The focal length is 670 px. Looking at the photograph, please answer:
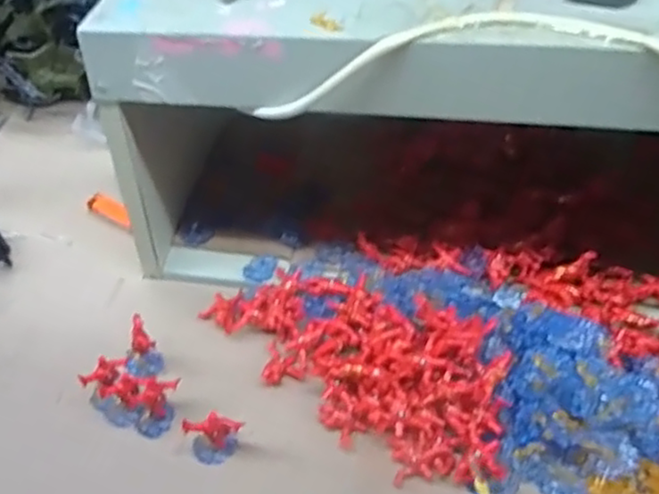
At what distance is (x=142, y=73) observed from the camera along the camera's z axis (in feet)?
1.692

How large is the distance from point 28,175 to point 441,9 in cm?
55.6

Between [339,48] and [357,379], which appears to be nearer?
[339,48]

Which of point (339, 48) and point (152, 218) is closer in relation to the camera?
point (339, 48)

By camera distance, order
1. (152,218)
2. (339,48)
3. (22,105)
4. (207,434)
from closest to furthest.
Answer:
(339,48), (207,434), (152,218), (22,105)

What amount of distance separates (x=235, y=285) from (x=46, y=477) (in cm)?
25.2

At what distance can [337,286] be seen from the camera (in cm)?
64.3

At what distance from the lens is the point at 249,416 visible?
582mm

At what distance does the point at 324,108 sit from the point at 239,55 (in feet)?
0.245

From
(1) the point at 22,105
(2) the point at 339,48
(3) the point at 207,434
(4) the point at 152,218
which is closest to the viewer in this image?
(2) the point at 339,48

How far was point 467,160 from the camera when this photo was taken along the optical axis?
2.509ft

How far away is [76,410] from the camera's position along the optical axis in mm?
582

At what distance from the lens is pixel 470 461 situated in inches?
20.74

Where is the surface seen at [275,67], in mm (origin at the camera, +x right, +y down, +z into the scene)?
(-42, -133, 497)

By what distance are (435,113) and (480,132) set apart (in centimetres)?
25.8

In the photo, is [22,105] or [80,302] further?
[22,105]

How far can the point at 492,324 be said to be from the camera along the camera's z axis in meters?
0.577

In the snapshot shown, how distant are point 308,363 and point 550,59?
311mm

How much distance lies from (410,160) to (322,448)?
34.5 cm

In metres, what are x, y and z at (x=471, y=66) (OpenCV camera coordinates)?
(0.096, -0.126, 0.490)

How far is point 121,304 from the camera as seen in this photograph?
2.206ft

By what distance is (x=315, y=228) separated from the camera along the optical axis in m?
0.702

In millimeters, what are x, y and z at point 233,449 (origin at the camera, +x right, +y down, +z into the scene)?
(-81, 168, 546)
